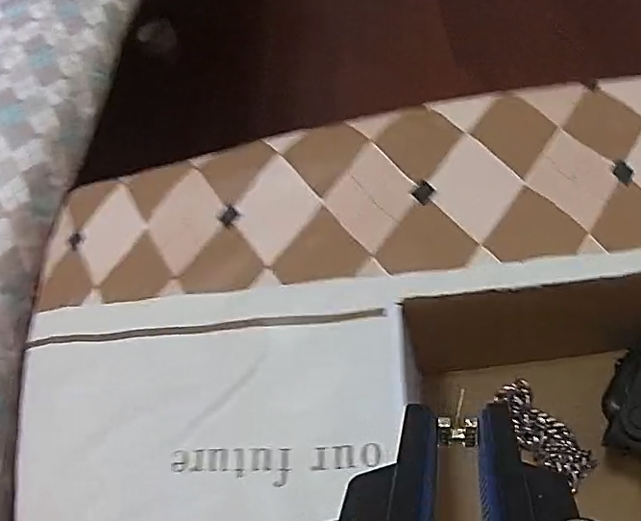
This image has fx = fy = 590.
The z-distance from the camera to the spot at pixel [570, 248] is 29.7 centimetres.
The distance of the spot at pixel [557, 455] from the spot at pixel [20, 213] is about 43.4 centimetres.
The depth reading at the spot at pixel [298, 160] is 37.5 centimetres.
